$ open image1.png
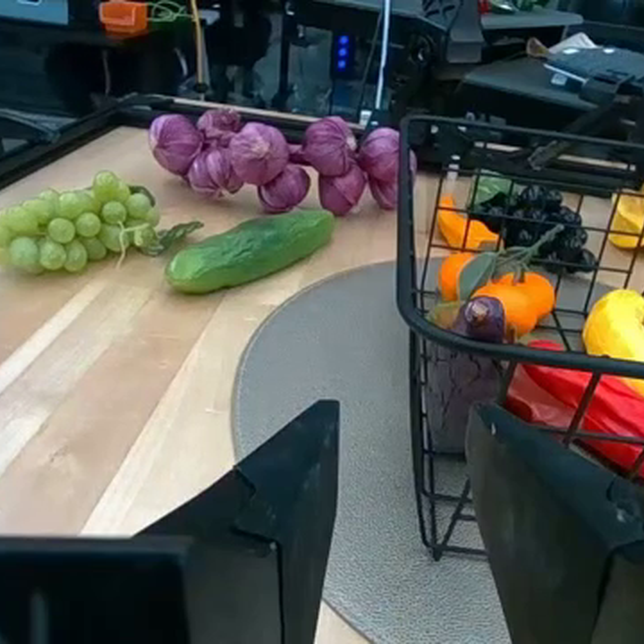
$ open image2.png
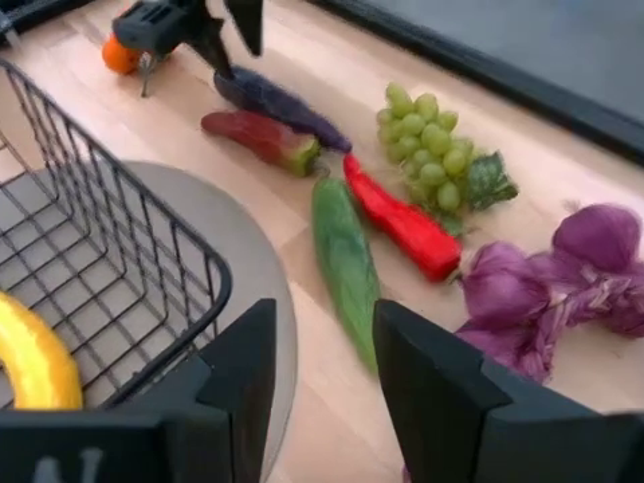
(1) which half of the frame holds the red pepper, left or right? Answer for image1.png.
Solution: right
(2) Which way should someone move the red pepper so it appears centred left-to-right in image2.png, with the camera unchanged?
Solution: left
